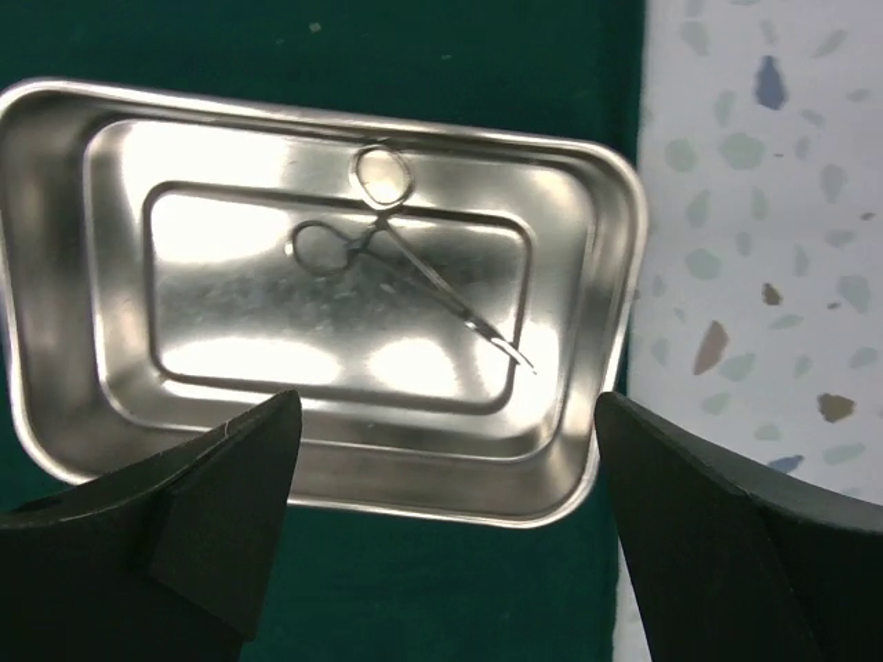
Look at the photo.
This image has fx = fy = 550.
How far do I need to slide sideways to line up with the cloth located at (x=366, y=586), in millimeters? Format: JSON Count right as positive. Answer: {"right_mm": -46}
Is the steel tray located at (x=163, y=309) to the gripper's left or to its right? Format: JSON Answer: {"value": "left"}
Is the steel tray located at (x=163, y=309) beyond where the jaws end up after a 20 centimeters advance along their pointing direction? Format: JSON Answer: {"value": false}
